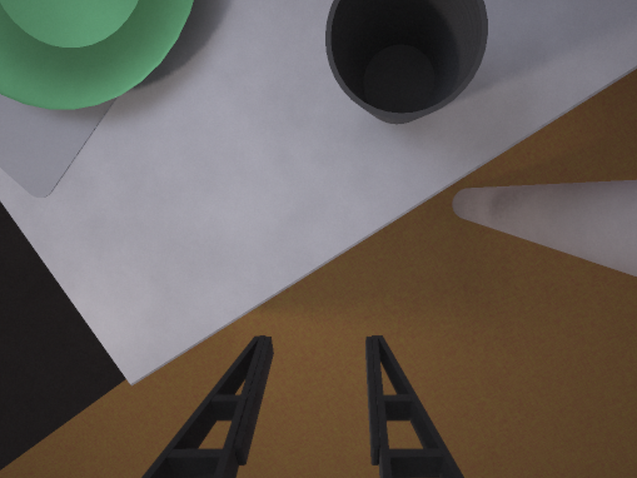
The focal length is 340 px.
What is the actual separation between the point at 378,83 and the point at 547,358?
1074 mm

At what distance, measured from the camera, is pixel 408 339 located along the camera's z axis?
1041 mm

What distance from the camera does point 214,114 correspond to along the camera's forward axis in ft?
0.911

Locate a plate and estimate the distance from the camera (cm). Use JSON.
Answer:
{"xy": [69, 11], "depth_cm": 28.4}

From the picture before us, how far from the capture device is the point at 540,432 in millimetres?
1000

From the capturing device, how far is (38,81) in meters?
0.287

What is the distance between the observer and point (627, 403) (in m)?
0.938

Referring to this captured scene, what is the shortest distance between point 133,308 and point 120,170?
11.8 centimetres

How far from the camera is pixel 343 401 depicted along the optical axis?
3.642 feet

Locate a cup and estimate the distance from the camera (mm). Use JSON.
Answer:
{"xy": [406, 34], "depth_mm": 227}

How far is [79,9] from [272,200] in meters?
0.207

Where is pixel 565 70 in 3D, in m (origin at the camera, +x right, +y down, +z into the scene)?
(0.174, -0.119, 0.224)

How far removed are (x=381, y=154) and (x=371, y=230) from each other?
0.059 metres

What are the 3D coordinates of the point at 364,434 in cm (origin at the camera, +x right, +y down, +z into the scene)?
(15.8, 63.5, 111.2)

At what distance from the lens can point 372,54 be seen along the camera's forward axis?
9.47 inches

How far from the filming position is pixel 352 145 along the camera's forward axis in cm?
26.0
